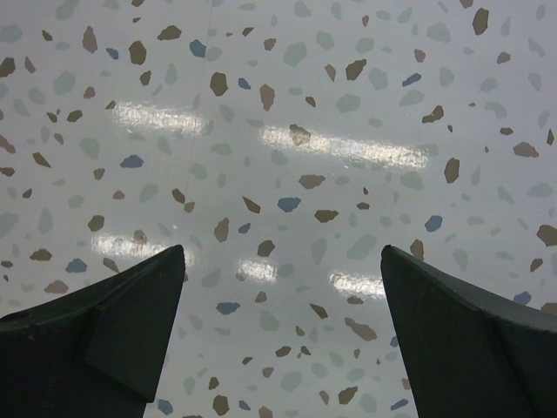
Input: For this image, is the camera closer to the point at (x=87, y=301) or not, when compared with the point at (x=246, y=333)? True or false?
Output: true
Input: What distance is there between the point at (x=280, y=371) and the point at (x=122, y=65) in mm? Roughly is fine. Say it as you would aloud.
Output: two hundred eighty-eight millimetres
Input: From where this photo was taken, how far away is the point at (x=496, y=144) in mm? Roughly is fine. Say it as you would aloud.
Output: two hundred seventy-six millimetres
Input: Need depth of the point at (x=122, y=65) from the camera. In mm, please. Roughly is fine. Say it as you would aloud.
Output: two hundred seventy-seven millimetres
Input: If I'm looking through this camera, how far away is the point at (x=4, y=282) in mm? Roughly is fine. Say it as you would aloud.
Output: two hundred ninety-four millimetres
Input: depth from camera for the point at (x=280, y=371)
In mm, please. Roughly is fine. Say it as you would aloud.
Output: two hundred ninety-five millimetres
Input: Give an estimate of the distance between the point at (x=87, y=301) and the point at (x=246, y=333). In mm, please. Roughly is fine. Say it as you would aloud.
Output: two hundred twenty-four millimetres
Input: Camera distance of the point at (x=16, y=165) in mm? Roughly is fine. Say it as you would aloud.
Output: two hundred eighty-six millimetres
